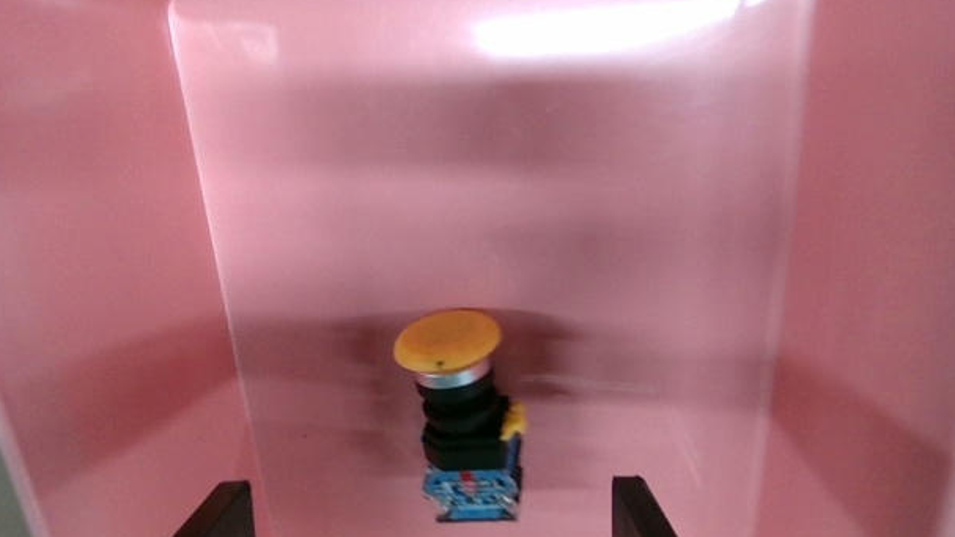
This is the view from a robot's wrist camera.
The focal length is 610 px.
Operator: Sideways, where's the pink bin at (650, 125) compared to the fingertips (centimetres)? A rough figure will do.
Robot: 7 centimeters right.
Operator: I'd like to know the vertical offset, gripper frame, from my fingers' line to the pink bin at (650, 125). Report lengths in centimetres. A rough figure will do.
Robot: 10 centimeters up.
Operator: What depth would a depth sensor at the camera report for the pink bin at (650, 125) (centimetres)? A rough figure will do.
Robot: 20 centimeters.
